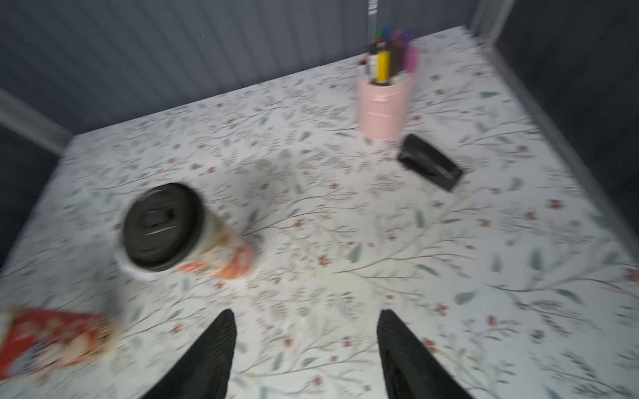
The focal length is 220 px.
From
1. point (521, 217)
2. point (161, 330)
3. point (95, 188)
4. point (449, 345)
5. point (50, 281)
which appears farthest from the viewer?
point (95, 188)

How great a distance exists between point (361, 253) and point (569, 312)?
0.245 meters

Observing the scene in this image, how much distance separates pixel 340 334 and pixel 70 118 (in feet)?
2.912

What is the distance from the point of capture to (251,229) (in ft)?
1.339

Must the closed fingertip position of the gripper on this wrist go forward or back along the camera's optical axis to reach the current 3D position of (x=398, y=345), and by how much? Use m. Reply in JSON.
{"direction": "back", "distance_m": 0.020}

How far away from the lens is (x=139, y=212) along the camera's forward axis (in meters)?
0.228

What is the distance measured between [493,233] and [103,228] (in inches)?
28.94

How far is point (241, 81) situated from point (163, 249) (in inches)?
19.78

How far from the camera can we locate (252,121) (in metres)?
0.537

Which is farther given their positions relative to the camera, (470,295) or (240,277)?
(240,277)

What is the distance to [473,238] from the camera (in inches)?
12.63

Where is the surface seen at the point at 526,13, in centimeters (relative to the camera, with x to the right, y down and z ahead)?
(40.3, -31.5, 41.4)

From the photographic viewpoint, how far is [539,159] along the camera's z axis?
0.348 m

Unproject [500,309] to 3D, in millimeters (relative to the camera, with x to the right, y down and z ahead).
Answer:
(239, 133, 280)

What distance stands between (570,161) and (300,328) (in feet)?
1.536

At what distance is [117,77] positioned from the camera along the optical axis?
554 millimetres

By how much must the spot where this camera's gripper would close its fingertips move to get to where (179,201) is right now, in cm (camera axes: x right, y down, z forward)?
(-13.0, -4.5, 12.8)

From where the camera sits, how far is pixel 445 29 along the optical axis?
1.674 ft

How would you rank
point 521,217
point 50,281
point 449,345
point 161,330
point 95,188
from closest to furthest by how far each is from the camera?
point 449,345, point 521,217, point 161,330, point 50,281, point 95,188

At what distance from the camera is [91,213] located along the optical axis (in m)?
0.517

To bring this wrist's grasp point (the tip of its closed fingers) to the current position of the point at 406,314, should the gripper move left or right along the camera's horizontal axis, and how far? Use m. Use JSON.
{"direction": "right", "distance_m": 0.129}

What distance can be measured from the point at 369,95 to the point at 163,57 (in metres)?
0.490

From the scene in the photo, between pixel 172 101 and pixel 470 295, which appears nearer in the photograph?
pixel 470 295

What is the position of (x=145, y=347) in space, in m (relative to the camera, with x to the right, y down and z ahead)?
(-0.260, 0.225, 0.355)

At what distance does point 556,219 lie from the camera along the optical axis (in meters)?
0.308

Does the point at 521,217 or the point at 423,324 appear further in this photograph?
the point at 521,217

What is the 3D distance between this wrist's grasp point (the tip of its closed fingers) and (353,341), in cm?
25.0
